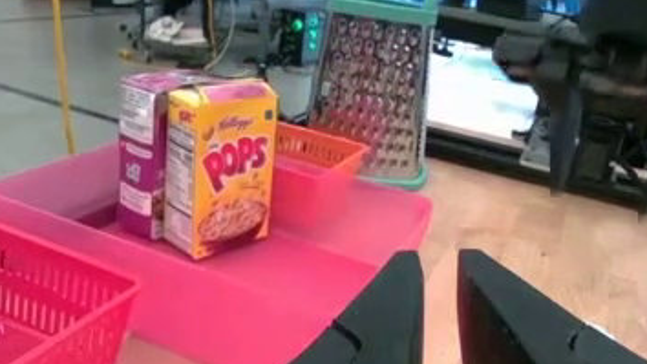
Operator: How long would the box at <222, 116> be if I held it up to a ruler, in mm? Digits only.
Robot: 128
Operator: Could you tell me the width of the box at <222, 116>, in mm? Digits only.
Robot: 81
Operator: Okay, the workstation at <576, 286> versus the box at <222, 116>: which one's closer to the camera?
Robot: box
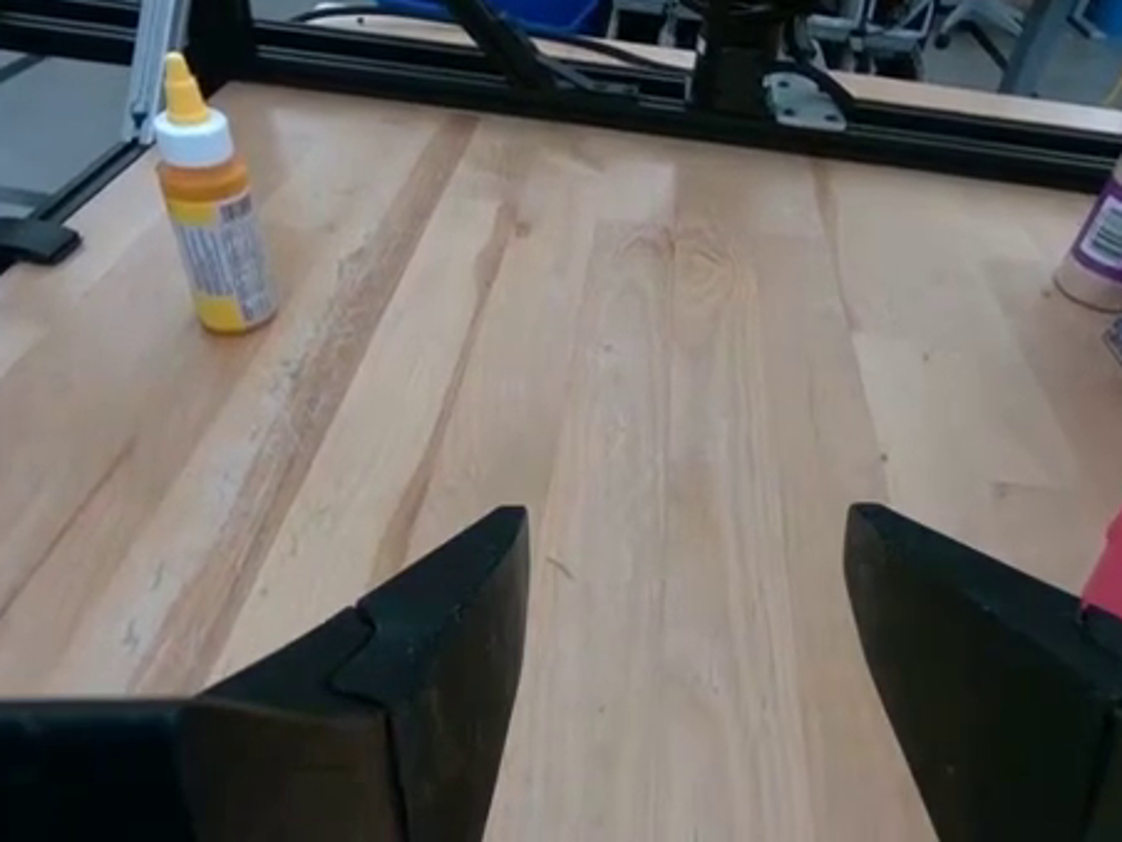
Operator: How long would the small yellow bottle at <202, 172> be if I held it up to a ruler, in mm? Digits only.
Robot: 116
Operator: Could you tell me the width of the small yellow bottle at <202, 172>, in mm? Digits only.
Robot: 32
